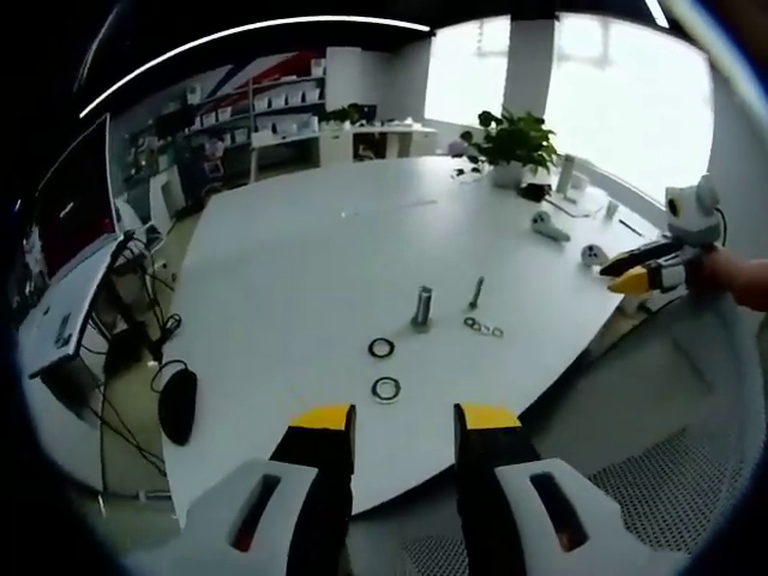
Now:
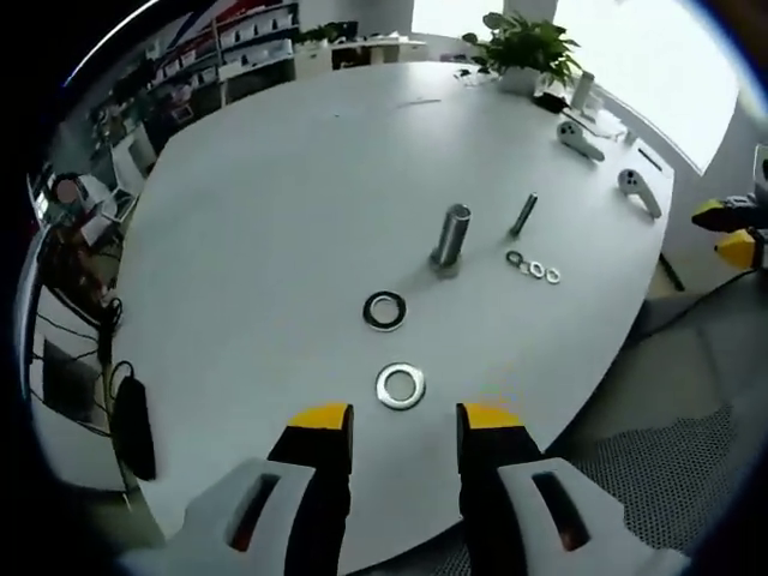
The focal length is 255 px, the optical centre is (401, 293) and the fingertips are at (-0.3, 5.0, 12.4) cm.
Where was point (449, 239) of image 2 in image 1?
[421, 307]
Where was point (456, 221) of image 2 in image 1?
[424, 296]
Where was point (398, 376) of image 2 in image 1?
[386, 385]
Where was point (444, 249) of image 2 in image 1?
[419, 313]
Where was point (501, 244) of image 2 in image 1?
[463, 311]
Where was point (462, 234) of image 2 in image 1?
[428, 305]
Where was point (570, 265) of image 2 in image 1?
[515, 325]
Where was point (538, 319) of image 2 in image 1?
[483, 360]
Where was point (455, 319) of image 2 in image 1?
[425, 356]
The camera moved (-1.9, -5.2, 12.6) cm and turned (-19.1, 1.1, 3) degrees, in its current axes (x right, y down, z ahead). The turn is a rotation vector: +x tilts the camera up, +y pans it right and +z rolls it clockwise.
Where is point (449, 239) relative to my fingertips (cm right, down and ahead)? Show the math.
Match in image 1: (421, 307)
Lens distortion: small
With the camera's turn undone = (421, 307) rotated by (19.1, -1.1, -3) degrees = (415, 219)
Disparity in x = 415 - 449 = -34 px
Pixels from centre = 415 - 401 = 14 px
Depth = (focal length * move right - pixels from centre * move ahead) / disparity = (255 * (-1.9) - 14 * 12.6) / (-34) = (-484.5 - 176.4) / (-34) = -660.9 / (-34) = 19.4 cm
Right of the camera: about 3.8 cm
Down from the camera: about -4.2 cm
Offset = (right, down, depth) - fingertips = (3.8, -4.2, 19.4) - (-0.3, 5.0, 12.4) = (4.1, -9.2, 7.0) cm
Is that point where the fingertips would close? no
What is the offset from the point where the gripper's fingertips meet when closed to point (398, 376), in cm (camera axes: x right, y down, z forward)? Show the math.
Match in image 1: (386, 385)
Lens distortion: small
With the camera's turn undone = (386, 385) rotated by (19.1, -1.1, -3) degrees = (384, 297)
Disparity in y = 297 - 376 = -79 px
Pixels from centre = 297 - 293 = 4 px
Depth = (focal length * move down - pixels from centre * move ahead) / disparity = (255 * (-5.2) - 4 * 12.6) / (-79) = (-1326 - 50.4) / (-79) = -1376.4 / (-79) = 17.4 cm
Right of the camera: about -0.2 cm
Down from the camera: about 5.9 cm
Offset = (right, down, depth) - fingertips = (-0.2, 5.9, 17.4) - (-0.3, 5.0, 12.4) = (0.1, 0.9, 5.0) cm
Is that point where the fingertips would close? no
